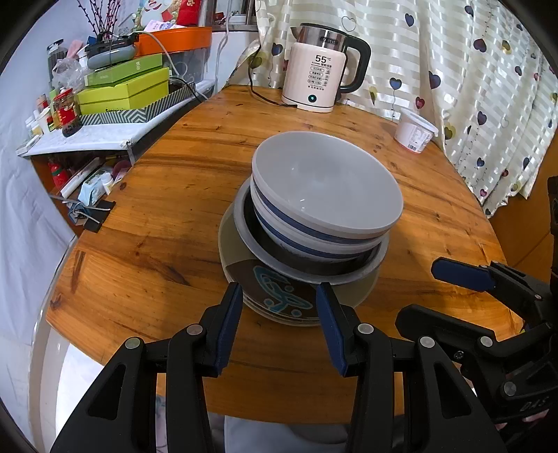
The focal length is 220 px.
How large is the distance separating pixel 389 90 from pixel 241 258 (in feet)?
2.51

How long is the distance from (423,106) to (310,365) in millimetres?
870

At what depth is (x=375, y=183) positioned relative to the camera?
0.15m

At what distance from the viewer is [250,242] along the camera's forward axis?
0.14m

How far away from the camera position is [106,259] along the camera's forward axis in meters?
0.17

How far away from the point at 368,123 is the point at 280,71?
32.4 centimetres

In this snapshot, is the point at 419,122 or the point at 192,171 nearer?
the point at 192,171

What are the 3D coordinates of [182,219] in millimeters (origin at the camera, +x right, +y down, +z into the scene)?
(-105, -17, 222)

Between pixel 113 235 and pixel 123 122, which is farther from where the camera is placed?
pixel 123 122

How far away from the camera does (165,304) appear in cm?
16.4

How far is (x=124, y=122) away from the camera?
359mm

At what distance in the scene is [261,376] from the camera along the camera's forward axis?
14.2 cm

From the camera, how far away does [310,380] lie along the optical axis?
143mm

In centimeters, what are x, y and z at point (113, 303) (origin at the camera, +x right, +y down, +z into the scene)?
(-15.5, 6.6, 15.2)

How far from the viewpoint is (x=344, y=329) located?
78 millimetres

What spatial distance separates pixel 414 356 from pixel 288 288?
4.35 inches

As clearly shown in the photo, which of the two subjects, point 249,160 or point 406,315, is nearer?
point 406,315

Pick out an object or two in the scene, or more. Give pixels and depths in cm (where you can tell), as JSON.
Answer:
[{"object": "top bowl", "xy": [324, 184]}, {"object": "round wooden table", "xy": [167, 223], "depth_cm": 21.5}, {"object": "cream electric kettle", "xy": [317, 80], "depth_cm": 41.0}, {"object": "side shelf", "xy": [83, 138]}, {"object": "shallow grey dish", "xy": [362, 272], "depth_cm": 13.8}, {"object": "small white tub", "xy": [414, 132], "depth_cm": 40.7}]
